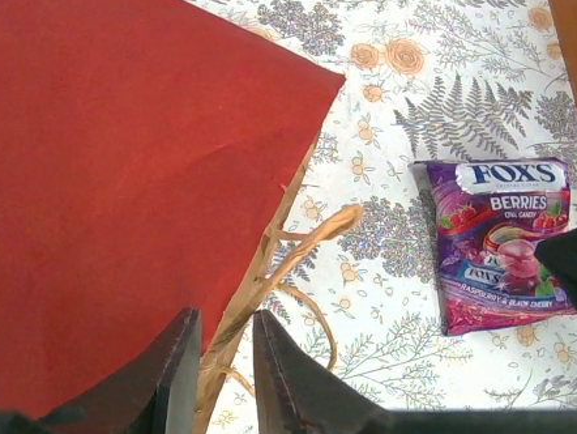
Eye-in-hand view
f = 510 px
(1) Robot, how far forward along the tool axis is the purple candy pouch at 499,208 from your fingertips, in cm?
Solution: About 21.1 cm.
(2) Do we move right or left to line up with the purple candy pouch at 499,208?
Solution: Right.
